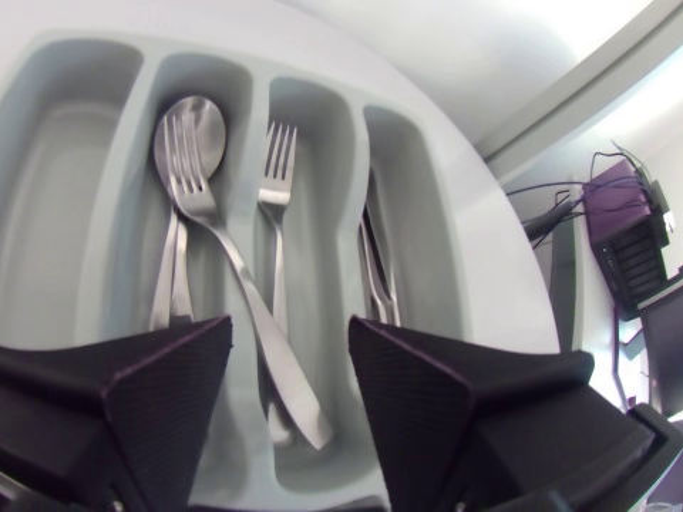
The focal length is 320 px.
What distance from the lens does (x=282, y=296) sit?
173 mm

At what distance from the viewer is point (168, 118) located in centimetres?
15.5

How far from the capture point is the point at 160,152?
15.4cm

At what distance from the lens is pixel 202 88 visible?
16.6 centimetres

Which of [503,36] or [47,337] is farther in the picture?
[503,36]

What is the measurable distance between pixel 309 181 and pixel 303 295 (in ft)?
0.241

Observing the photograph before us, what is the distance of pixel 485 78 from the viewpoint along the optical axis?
21.22 inches

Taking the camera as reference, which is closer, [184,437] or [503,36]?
[184,437]

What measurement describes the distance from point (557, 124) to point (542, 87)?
360 mm

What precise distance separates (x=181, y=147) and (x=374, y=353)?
0.149 metres

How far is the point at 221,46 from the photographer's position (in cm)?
23.5

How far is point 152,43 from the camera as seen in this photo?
13.2cm

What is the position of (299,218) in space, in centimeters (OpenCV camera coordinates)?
(-2.5, -2.3, 19.5)

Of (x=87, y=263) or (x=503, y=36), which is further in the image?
(x=503, y=36)

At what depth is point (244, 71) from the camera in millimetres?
161

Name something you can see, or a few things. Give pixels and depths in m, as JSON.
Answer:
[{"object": "spoon", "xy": [202, 121], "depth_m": 0.165}]

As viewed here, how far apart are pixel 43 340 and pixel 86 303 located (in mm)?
63

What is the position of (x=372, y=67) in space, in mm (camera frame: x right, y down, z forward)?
(44, -228, 348)
